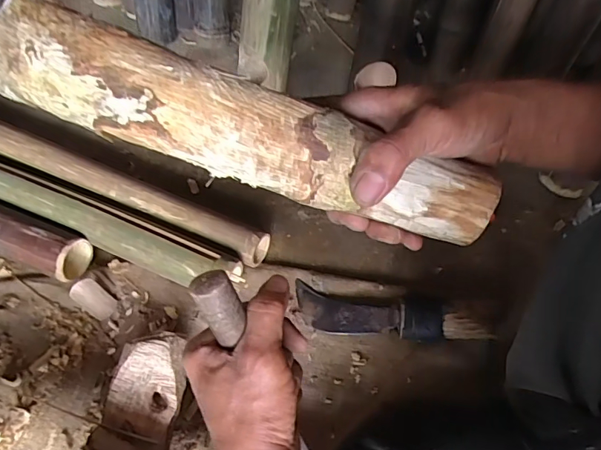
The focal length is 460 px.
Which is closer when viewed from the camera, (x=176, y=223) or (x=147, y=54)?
(x=147, y=54)

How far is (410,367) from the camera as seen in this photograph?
52.0cm

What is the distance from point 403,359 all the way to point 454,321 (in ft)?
0.243

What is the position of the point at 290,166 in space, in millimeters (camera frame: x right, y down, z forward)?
(-6, -35, 278)

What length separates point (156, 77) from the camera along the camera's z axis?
0.854 feet

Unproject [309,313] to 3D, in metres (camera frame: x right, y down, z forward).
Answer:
(0.010, 0.109, 0.554)

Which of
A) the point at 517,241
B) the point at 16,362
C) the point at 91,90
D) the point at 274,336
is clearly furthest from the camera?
the point at 517,241

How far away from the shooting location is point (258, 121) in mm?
268

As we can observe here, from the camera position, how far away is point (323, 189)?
285mm

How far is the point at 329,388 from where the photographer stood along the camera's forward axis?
0.509 meters

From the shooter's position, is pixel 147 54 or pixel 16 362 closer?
pixel 147 54

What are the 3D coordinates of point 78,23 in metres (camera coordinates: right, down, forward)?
(-0.122, -0.111, 0.261)

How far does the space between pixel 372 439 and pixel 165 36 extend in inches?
26.38

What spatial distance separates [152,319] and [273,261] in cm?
16.3

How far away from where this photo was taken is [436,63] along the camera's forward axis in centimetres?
75.8

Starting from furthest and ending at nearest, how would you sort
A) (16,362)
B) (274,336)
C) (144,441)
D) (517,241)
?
(517,241), (16,362), (144,441), (274,336)

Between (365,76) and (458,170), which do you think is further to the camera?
(365,76)

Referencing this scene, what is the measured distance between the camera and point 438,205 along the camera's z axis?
0.946ft

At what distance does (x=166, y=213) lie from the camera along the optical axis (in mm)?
578

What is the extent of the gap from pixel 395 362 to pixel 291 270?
6.65 inches

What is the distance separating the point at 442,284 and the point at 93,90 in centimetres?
44.6

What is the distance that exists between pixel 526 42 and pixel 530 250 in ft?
0.952

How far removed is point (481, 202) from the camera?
0.288 metres
